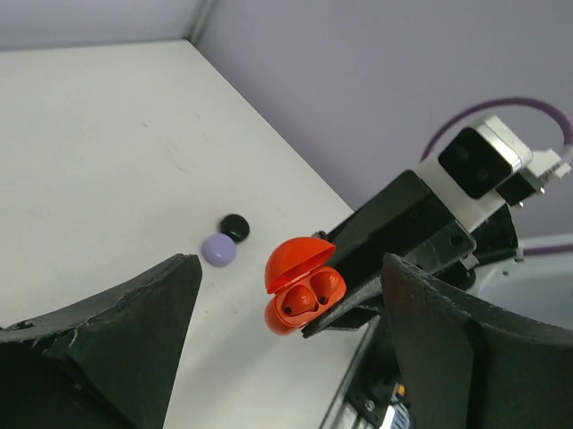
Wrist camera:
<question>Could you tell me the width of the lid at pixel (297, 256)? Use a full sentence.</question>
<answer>The span of the lid at pixel (297, 256) from edge to edge is 2.0 cm.</answer>
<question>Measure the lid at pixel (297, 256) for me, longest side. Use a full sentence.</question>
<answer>The longest visible dimension of the lid at pixel (297, 256) is 3.7 cm.</answer>
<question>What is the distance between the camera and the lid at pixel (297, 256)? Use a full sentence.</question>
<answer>The estimated depth of the lid at pixel (297, 256) from the camera is 18.0 cm.</answer>
